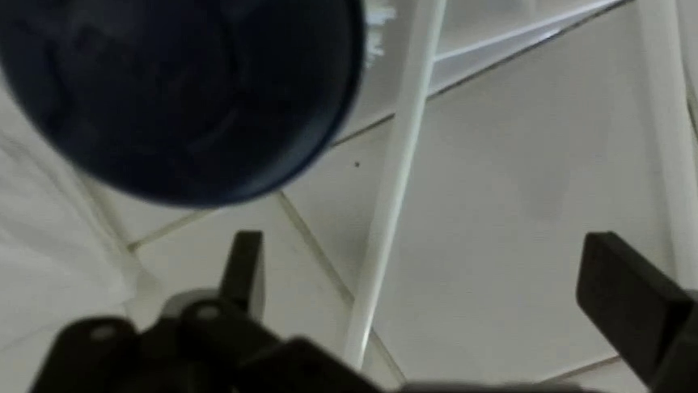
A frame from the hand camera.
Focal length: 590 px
The surface at (13, 36) to the brush at (168, 55), how far (cm)?
Answer:
2.4
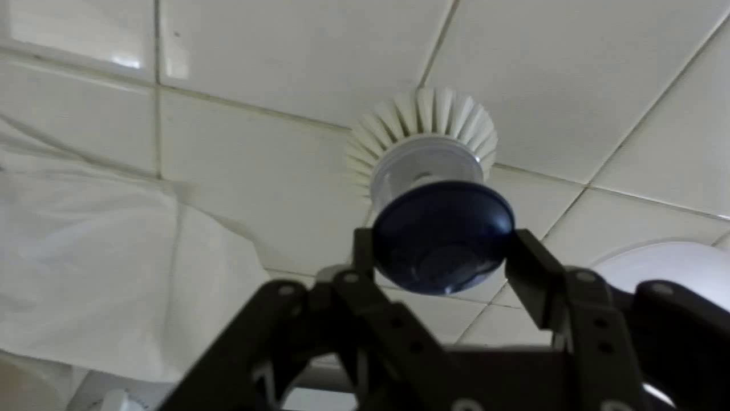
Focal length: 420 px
The white cloth at (97, 257) to the surface at (695, 101), how far (cm)?
Answer:
30.5
